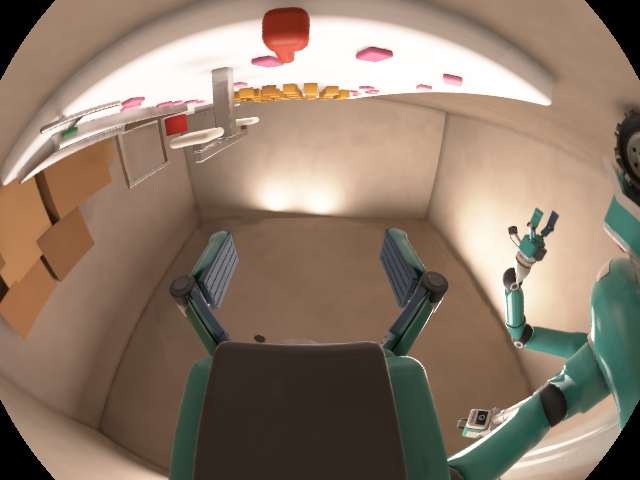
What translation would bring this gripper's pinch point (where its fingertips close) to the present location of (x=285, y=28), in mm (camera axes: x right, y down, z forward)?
(-18, -162, -31)

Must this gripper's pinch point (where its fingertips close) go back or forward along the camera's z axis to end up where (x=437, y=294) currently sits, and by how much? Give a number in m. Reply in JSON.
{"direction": "back", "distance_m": 0.050}

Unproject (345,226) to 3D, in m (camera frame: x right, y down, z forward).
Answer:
(0.389, -0.206, 3.264)

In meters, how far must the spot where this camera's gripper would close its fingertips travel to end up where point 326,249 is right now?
2.665

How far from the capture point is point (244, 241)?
2.922 meters

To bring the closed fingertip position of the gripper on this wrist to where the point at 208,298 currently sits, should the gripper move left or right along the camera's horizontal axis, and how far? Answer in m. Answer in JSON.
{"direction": "left", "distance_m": 0.050}

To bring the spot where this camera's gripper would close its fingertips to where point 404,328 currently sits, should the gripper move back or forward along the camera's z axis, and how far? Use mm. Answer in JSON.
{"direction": "back", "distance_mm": 63}

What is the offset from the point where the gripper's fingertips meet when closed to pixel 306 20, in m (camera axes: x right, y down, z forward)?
(-0.003, -0.173, -0.032)

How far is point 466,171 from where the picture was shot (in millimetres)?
2312

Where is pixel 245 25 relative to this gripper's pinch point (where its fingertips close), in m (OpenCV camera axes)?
(-0.073, -0.234, 0.003)

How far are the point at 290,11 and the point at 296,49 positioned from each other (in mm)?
37

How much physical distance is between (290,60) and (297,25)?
11.7cm

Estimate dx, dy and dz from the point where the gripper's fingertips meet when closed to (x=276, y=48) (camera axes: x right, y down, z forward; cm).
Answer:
(-2.7, -15.7, -1.4)

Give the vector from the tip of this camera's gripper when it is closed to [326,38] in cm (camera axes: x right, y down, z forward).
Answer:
(1.6, -25.9, 5.3)

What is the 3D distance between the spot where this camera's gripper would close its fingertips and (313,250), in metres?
2.645

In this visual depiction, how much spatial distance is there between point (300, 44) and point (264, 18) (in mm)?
39

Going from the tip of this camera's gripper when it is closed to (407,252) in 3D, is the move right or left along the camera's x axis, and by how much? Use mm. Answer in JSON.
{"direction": "right", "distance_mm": 55}

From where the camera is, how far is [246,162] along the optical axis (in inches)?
113.62

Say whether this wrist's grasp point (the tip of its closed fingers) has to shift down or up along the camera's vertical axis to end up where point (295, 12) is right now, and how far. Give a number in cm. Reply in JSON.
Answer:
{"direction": "up", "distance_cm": 17.6}

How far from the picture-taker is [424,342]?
1662 mm
